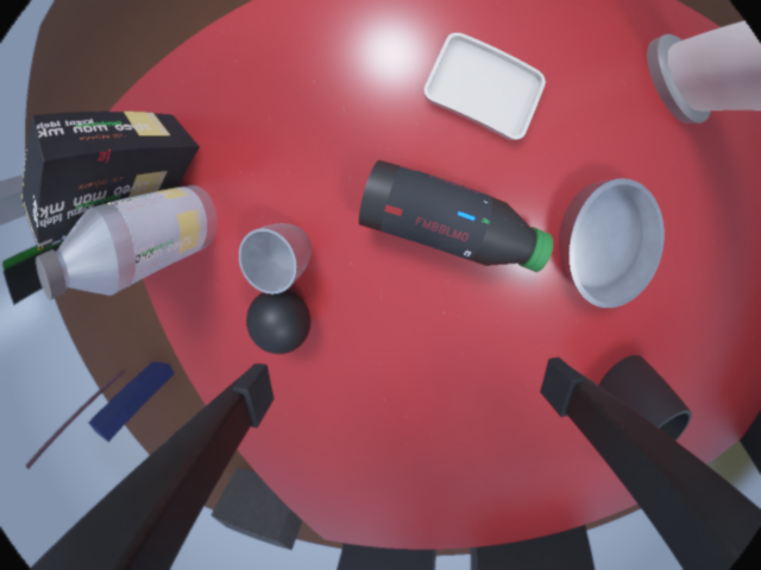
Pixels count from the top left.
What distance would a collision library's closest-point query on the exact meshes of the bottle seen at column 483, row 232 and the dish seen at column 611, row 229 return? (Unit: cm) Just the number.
1.7
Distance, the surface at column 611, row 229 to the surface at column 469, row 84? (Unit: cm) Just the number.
16.4
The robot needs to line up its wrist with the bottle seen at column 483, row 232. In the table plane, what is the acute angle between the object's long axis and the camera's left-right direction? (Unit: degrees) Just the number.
16
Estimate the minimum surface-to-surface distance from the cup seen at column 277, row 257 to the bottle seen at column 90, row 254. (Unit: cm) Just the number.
5.9
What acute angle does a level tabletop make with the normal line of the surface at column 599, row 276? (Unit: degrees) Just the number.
90
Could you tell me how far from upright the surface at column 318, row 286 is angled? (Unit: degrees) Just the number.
90
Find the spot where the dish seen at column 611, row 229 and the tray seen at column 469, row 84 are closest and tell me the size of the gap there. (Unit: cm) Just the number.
6.3
